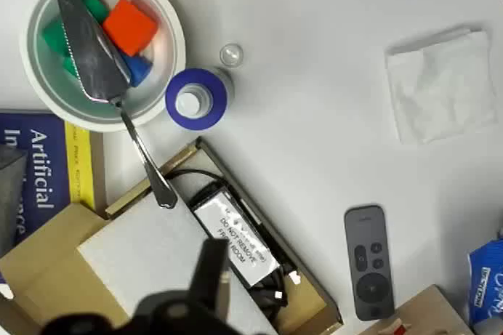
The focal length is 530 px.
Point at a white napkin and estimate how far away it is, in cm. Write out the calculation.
Position in the image: (435, 65)
Endpoints: (433, 36), (453, 134)
Apparent size = √((453 - 433)² + (134 - 36)²) = 100 px
Physical size ≈ 10.7 cm
Depth = focal length · physical size / apparent size = 530 · 10.7 / 100 = 56.7 cm
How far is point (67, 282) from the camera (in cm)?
55.6
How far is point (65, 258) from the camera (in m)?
0.55
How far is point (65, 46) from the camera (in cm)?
52.6
